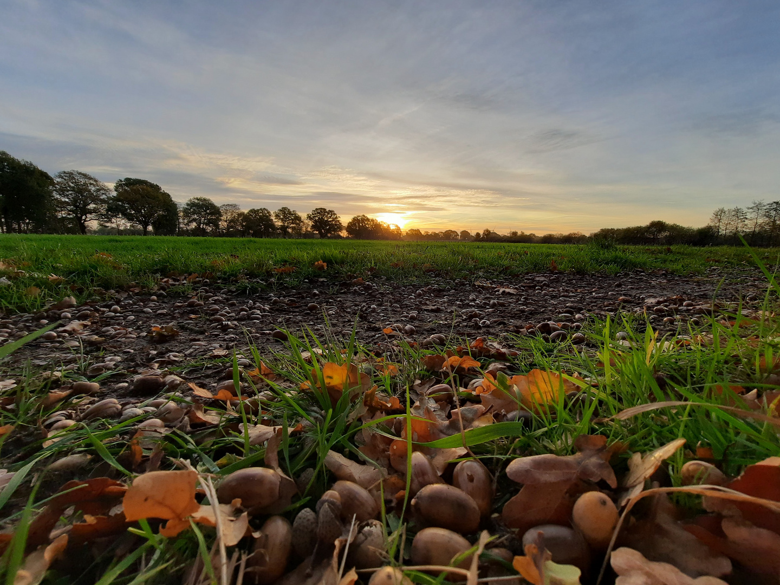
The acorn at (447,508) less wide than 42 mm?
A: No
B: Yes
B

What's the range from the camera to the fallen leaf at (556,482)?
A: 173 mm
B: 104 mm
A

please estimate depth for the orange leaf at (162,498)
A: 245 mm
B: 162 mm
B

